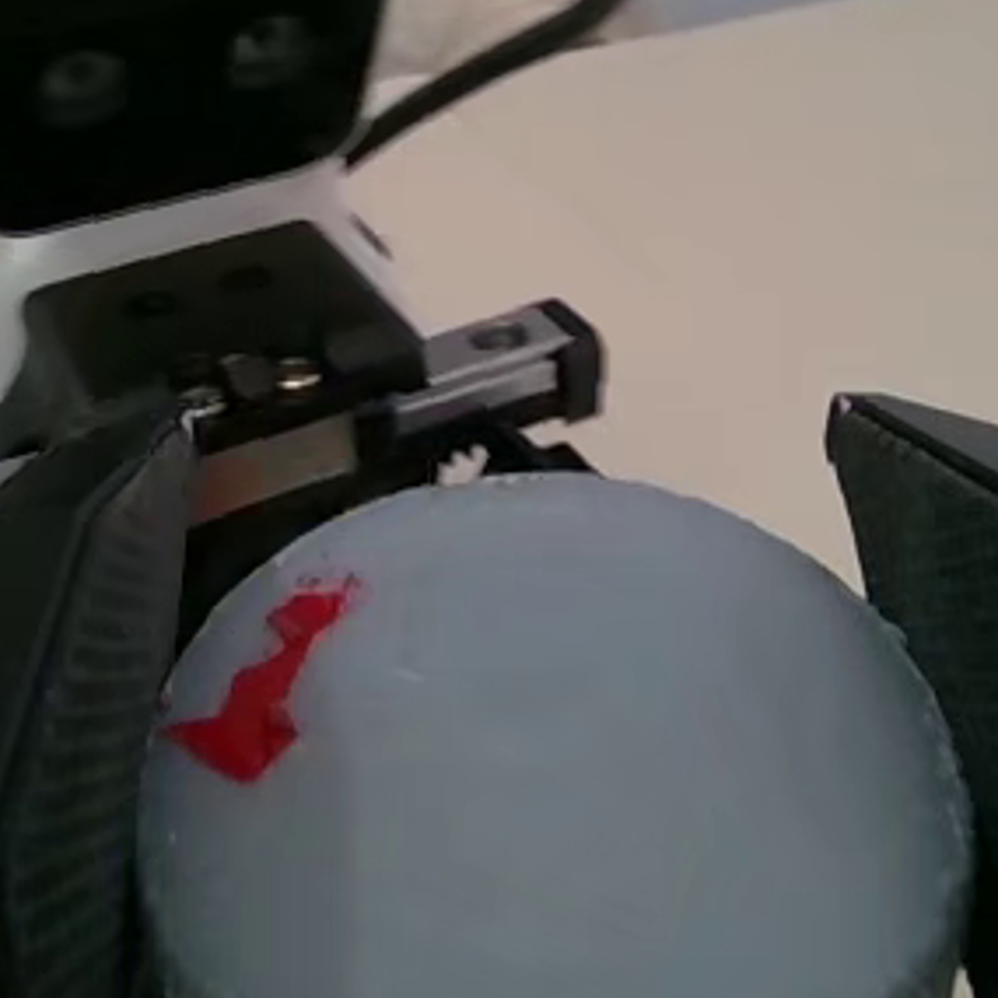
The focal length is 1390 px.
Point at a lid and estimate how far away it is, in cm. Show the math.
Pixel: (541, 768)
Opposite edges: (141, 829), (971, 829)
Size in the image = 971 - 141 = 830 px
Physical size: about 4.6 cm
Depth = focal length * physical size / size in the image = 1390 * 4.6 / 830 = 7.7 cm
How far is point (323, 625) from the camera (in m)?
0.09
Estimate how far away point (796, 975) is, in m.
0.07
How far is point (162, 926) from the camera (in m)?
0.07
